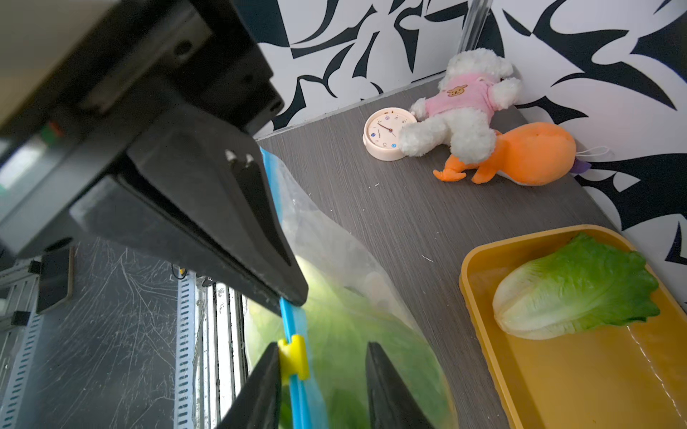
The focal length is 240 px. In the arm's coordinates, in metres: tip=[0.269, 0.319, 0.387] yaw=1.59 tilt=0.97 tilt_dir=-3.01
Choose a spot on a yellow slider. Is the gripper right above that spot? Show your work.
Yellow slider: pixel (294, 358)
Spot straight below the gripper: (364, 356)
Offset right in the image ≈ -0.012 m
Offset up in the image ≈ -0.002 m
Image right, in the arm's axes = (cos(yaw), sin(yaw)) = (cos(1.59), sin(1.59)) = (-0.019, 1.000)
Image up, in the arm's axes = (-sin(yaw), cos(yaw)) = (-1.000, -0.019)
Move = offset right · image right + offset up · image up = -0.012 · (-0.019, 1.000) + (-0.002) · (-1.000, -0.019) = (0.002, -0.012) m
New position = tip + move = (0.269, 0.319) + (0.002, -0.012) = (0.271, 0.307) m
Distance to move = √(0.002² + (-0.012)²) = 0.012 m
Lined up (within 0.02 m)? 0.012 < 0.02, so yes
